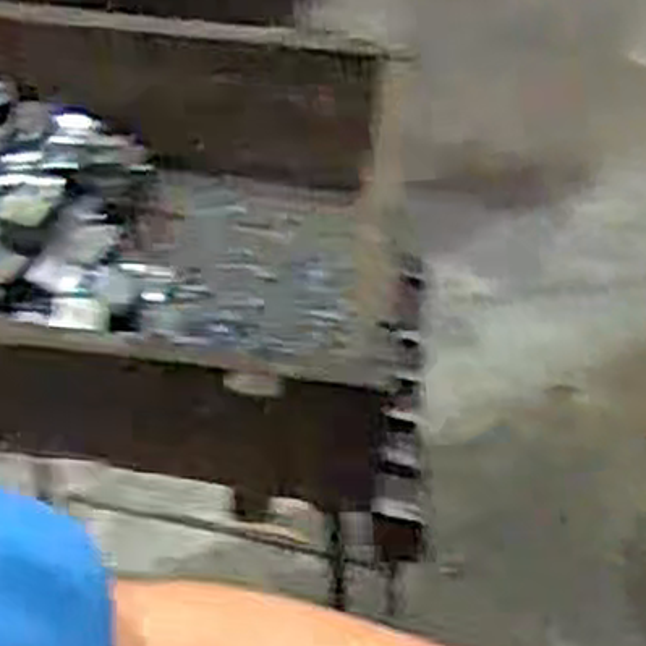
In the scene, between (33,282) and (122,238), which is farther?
(122,238)

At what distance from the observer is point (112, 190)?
86.8 centimetres

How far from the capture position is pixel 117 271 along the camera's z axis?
2.618ft

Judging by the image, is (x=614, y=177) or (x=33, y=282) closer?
(x=33, y=282)

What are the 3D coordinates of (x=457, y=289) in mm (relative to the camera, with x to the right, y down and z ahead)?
(197, -50, 1844)

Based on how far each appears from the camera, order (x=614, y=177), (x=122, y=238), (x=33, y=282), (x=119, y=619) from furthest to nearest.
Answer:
1. (x=614, y=177)
2. (x=122, y=238)
3. (x=33, y=282)
4. (x=119, y=619)

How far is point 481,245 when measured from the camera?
6.859 ft

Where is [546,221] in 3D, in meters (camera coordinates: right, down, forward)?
(0.366, -0.168, 2.075)

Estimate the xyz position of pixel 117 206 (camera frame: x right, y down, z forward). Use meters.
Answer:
(-0.145, -0.082, 0.865)

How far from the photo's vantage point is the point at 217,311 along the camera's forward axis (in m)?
0.828

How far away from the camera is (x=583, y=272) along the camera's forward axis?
1.935 meters

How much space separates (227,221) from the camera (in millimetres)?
887

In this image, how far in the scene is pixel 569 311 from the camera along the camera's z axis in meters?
1.814

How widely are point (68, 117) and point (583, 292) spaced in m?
1.172

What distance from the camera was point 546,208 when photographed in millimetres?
2071

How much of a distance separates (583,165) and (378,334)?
4.169 ft

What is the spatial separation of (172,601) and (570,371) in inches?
54.63

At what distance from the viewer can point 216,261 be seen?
2.836ft

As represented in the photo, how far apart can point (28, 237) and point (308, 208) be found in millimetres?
225

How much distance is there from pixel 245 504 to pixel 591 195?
138.9cm

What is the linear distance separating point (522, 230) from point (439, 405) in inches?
16.76

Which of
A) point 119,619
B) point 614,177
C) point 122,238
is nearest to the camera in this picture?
point 119,619
